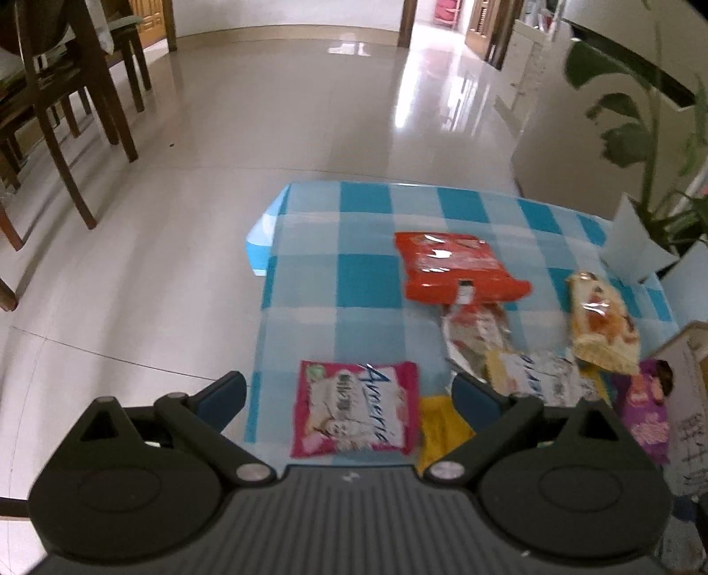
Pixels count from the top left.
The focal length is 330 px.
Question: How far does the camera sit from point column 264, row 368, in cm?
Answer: Roughly 24.3 cm.

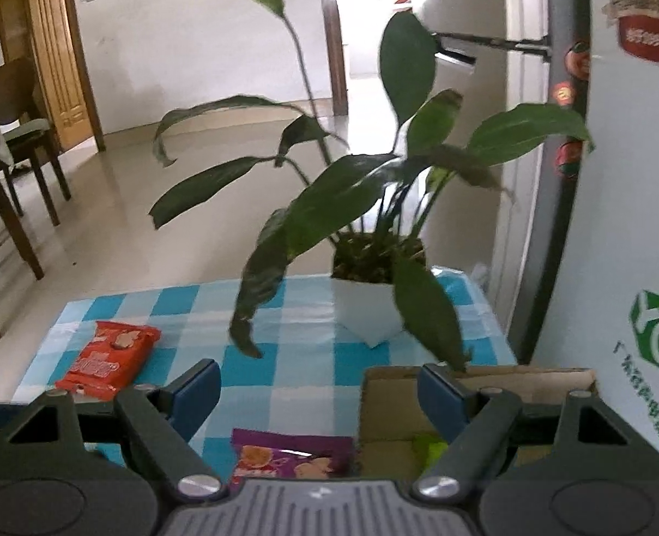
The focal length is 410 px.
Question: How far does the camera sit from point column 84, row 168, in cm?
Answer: Roughly 222.4 cm.

